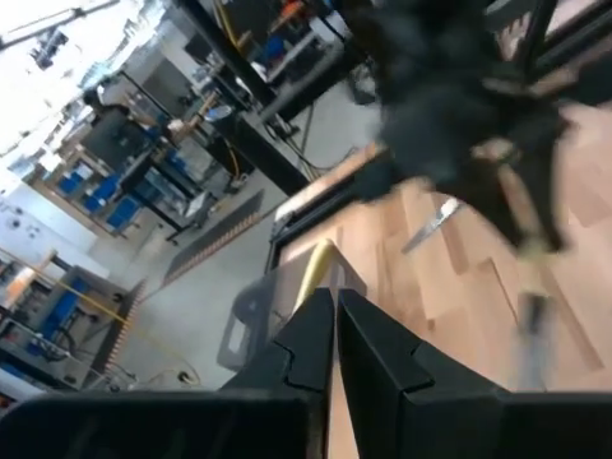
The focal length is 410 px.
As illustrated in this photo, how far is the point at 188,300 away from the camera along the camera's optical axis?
11.661ft

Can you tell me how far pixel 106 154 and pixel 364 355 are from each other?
4773 mm

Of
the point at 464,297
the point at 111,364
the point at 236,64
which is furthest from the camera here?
the point at 111,364

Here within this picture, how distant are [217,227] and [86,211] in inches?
81.72

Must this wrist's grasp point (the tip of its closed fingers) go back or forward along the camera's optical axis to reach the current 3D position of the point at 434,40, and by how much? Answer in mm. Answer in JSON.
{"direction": "forward", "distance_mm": 118}

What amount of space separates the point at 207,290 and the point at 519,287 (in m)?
3.216

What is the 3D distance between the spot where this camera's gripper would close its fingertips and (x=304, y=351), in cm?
4.1

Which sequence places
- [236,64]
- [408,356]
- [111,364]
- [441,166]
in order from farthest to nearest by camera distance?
[111,364] → [236,64] → [441,166] → [408,356]

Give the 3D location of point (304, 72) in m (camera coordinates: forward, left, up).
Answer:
(1.065, 0.006, 0.405)

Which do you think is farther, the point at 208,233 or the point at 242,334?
the point at 208,233

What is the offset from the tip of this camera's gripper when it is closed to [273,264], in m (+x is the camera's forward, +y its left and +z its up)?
(0.675, 0.070, -0.047)

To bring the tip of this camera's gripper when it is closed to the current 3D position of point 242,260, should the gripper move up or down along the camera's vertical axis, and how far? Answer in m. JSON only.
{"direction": "down", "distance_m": 0.232}

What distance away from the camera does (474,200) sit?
0.267 m

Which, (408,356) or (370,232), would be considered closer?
(408,356)

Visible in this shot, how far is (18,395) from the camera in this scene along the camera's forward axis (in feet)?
9.591

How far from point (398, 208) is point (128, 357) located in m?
3.657

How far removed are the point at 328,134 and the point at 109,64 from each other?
2.879 meters

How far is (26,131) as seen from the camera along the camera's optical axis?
468.6cm

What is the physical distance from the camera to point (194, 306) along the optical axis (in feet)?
11.085

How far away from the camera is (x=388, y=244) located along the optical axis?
59.4 centimetres

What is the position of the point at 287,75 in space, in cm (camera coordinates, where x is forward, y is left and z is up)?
(113.0, 5.1, 41.9)

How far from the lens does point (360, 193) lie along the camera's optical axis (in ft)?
1.020

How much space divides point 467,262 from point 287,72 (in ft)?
2.793

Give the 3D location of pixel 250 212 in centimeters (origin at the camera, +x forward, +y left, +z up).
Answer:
(395.9, 53.4, 16.3)

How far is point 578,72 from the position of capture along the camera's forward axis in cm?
20.7

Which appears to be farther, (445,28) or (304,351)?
(445,28)

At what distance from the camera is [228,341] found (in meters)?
0.580
